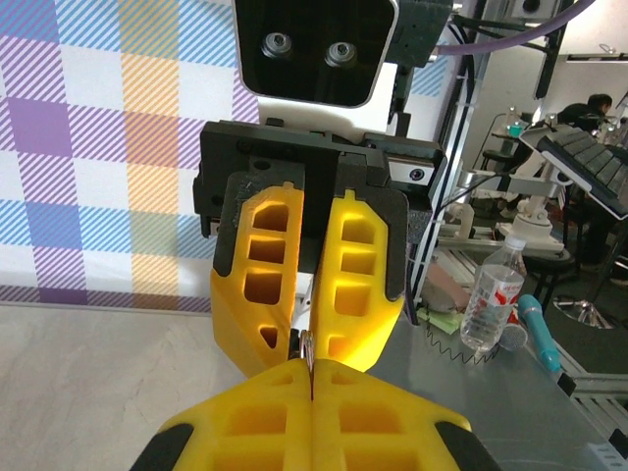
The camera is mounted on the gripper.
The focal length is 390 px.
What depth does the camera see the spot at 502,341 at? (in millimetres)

That's 733 millimetres.

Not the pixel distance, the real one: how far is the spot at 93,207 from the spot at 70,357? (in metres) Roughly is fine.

Roughly 0.27 metres in a straight line.

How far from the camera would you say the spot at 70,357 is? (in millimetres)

Estimated at 576 millimetres.

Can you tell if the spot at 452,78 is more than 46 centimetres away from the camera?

yes

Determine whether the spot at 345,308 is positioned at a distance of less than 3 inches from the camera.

no

